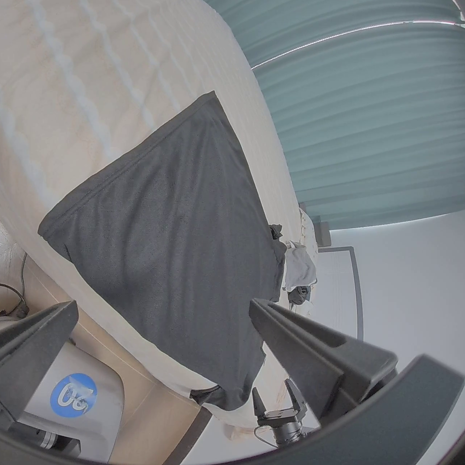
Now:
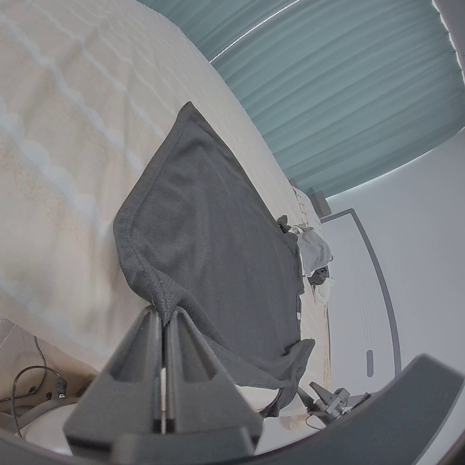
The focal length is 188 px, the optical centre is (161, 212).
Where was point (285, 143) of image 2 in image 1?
[304, 165]
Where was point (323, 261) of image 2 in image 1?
[306, 280]
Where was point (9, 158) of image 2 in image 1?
[58, 82]
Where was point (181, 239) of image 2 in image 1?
[167, 184]
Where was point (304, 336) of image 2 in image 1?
[266, 346]
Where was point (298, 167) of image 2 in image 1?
[311, 192]
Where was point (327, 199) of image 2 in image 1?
[331, 232]
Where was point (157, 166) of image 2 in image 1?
[164, 126]
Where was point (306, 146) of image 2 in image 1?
[324, 174]
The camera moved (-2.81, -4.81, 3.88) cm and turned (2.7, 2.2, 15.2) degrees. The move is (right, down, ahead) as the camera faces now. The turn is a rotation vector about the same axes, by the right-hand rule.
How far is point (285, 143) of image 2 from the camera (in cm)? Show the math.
In image 1: (304, 165)
Lens distortion: too large to triangulate
Depth by eye ~ 145.6 cm
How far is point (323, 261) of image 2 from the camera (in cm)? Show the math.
In image 1: (306, 280)
Lens distortion: too large to triangulate
Depth by eye ~ 56.8 cm
